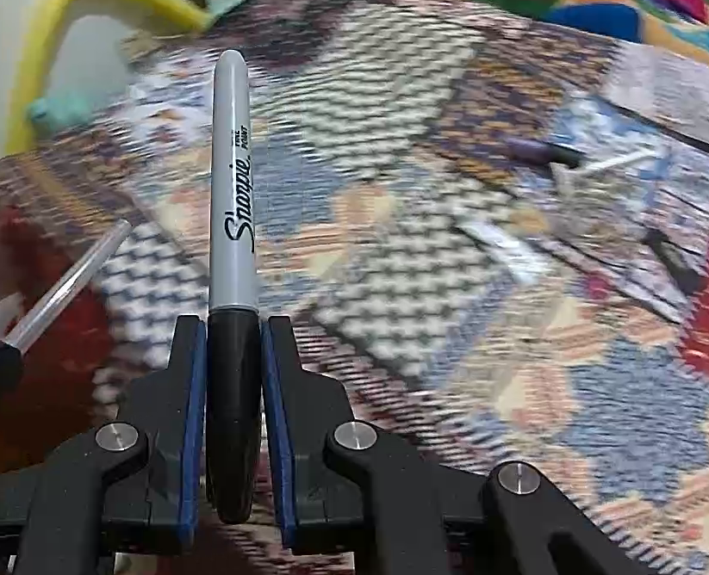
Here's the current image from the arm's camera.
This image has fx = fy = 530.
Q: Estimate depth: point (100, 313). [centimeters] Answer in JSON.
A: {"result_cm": 42.8}
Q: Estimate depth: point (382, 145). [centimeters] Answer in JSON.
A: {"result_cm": 54.2}
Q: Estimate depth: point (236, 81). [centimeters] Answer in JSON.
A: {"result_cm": 14.6}
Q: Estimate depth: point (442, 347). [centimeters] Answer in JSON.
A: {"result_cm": 39.1}
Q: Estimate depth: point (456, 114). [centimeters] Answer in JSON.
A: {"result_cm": 55.4}
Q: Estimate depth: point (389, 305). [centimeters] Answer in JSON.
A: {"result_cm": 41.5}
